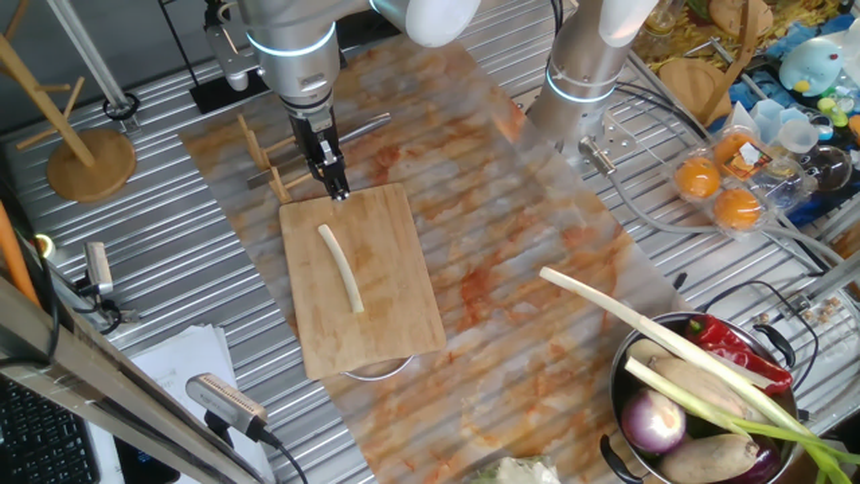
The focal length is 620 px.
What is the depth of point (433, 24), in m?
0.63
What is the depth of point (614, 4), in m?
0.89
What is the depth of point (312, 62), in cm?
70.5
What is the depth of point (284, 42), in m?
0.67
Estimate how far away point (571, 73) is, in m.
1.04
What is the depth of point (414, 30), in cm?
63.5
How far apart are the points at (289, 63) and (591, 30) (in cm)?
50.2
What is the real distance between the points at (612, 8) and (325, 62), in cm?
43.9
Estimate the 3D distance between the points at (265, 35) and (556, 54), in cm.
56.4
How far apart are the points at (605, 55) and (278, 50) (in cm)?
55.5
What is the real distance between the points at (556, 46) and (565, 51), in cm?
2.9
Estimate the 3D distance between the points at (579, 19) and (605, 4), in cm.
7.6
